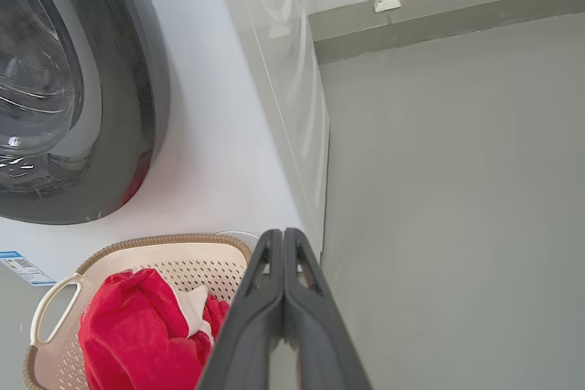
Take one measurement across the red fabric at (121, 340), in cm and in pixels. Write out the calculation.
True size ~ 12.1 cm
Edge pixels: (81, 348), (187, 328)
Size in pixels = sqrt((187 - 81)**2 + (348 - 328)**2) = 108 px
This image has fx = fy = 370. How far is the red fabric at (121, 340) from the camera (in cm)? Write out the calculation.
Distance = focal length * true size / size in pixels = 370 * 12.1 / 108 = 41.5 cm
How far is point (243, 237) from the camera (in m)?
0.537
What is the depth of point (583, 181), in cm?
56.6
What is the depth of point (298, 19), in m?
0.624
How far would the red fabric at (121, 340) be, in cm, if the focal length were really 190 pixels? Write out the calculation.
Distance = focal length * true size / size in pixels = 190 * 12.1 / 108 = 21.3 cm
